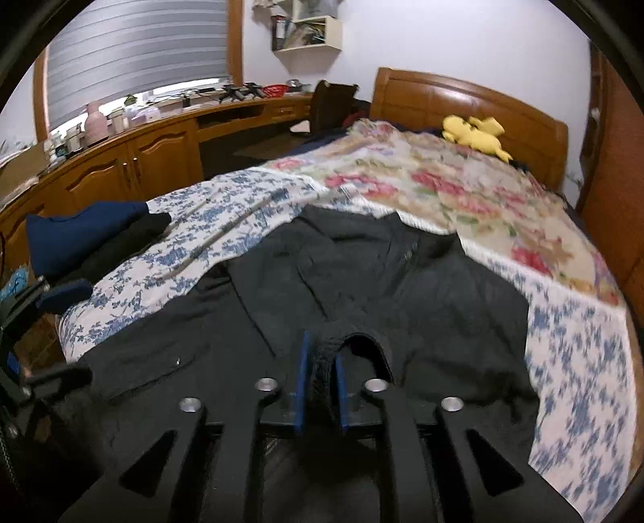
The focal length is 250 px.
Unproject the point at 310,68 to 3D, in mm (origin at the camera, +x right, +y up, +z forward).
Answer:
(-64, 1657, 1567)

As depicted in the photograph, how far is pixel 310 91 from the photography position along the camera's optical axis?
1693 millimetres

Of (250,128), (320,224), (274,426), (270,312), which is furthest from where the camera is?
(250,128)

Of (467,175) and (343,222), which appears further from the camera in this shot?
(467,175)

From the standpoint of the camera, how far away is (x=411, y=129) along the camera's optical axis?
4.512 ft

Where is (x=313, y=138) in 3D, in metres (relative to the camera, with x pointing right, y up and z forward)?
(-0.025, 0.652, 1.113)

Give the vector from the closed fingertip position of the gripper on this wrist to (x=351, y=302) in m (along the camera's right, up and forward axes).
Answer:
(0.043, -0.003, 0.209)

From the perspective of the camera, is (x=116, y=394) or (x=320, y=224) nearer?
(x=116, y=394)

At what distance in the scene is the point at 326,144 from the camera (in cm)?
106.5

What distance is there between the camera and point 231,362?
0.265 m

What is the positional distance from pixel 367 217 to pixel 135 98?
140.9cm

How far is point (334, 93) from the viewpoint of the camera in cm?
106.2

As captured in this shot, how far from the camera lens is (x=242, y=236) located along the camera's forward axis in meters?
0.477

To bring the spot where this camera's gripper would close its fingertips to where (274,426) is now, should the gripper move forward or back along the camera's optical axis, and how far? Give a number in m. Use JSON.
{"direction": "back", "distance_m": 0.067}

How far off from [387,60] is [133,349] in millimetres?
2018

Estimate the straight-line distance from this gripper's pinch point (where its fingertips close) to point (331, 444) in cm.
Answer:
14.0

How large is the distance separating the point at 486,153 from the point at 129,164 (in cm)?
178.2

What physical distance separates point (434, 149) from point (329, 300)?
3.955 ft

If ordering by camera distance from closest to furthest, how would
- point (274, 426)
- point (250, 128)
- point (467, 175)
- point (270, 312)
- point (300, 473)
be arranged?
1. point (274, 426)
2. point (300, 473)
3. point (270, 312)
4. point (467, 175)
5. point (250, 128)

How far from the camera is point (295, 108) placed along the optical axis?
1.462m

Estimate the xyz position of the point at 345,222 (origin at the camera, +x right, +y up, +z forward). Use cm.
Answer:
(5.1, 9.7, 48.2)

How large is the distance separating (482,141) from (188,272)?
151.6 cm

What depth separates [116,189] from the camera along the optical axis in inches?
30.50

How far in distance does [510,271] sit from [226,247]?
0.582 meters

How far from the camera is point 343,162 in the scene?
2.908 ft

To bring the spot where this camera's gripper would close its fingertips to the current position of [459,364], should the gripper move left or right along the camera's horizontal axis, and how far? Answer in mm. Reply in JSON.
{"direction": "right", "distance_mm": 170}

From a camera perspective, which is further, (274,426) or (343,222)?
(343,222)
